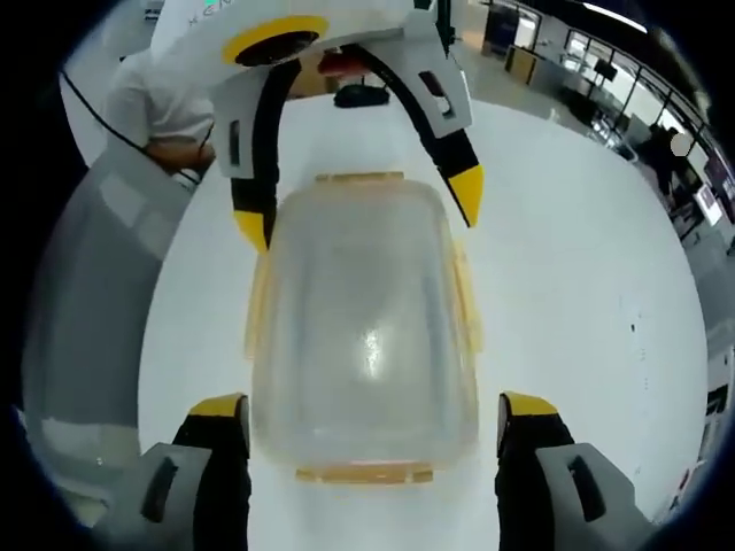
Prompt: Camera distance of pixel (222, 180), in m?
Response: 0.273m.

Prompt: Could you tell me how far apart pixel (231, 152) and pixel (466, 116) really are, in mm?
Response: ~122mm

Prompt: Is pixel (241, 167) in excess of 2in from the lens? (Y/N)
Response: Y

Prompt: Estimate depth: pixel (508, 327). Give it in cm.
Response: It's roughly 18.1cm from the lens.

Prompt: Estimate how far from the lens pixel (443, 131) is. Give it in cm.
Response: Around 9.7cm.

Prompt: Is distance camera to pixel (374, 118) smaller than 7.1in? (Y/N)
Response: N

